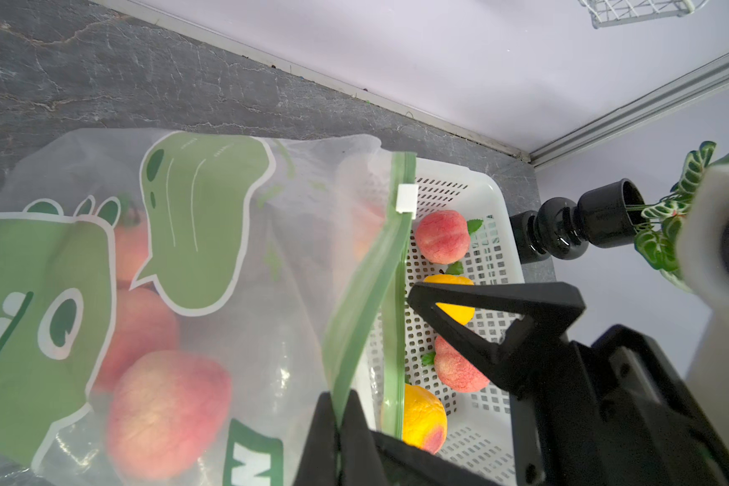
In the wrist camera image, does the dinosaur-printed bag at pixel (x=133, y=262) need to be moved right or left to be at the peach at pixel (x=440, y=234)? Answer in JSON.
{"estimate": "right"}
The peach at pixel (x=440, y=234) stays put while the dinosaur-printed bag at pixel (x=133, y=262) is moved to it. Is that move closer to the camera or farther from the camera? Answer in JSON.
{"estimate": "farther"}
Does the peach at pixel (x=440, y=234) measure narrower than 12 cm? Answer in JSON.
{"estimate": true}
